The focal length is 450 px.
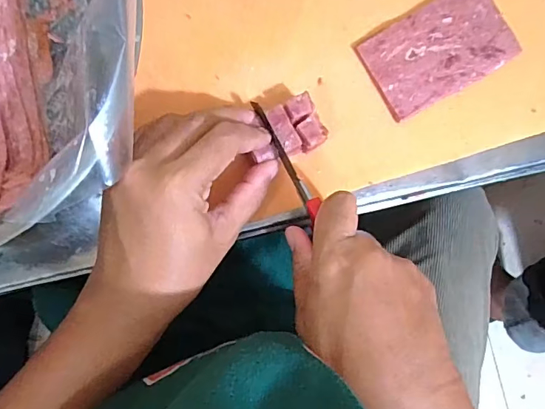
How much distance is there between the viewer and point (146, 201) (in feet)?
0.772

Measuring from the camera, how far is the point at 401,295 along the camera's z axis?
0.787ft

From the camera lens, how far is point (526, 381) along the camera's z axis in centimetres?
107.2

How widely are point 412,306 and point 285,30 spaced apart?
0.684 feet

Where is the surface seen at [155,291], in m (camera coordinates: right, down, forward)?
(-0.065, 0.049, 0.249)

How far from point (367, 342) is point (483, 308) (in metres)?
0.329

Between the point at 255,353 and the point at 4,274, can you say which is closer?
the point at 255,353

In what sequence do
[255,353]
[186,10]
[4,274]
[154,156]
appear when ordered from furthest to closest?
[186,10], [4,274], [154,156], [255,353]

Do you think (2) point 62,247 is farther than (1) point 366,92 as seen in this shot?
No

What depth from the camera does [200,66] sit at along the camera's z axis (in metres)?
0.317

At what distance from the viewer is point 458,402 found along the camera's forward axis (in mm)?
219

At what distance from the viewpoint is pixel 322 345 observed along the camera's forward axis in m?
0.237

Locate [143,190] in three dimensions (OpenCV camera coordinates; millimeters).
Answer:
(-67, -6, 235)

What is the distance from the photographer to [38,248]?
29.3 cm

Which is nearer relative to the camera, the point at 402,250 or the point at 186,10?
the point at 186,10

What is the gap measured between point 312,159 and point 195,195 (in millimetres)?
107

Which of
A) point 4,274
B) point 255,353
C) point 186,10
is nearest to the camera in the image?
point 255,353

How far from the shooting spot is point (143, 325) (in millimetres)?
252

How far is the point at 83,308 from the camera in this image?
0.258 metres

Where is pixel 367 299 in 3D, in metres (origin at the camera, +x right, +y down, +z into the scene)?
(0.050, 0.051, 0.235)

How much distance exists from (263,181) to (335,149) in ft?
0.202

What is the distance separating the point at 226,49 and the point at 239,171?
88mm

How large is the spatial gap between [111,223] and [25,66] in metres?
0.115
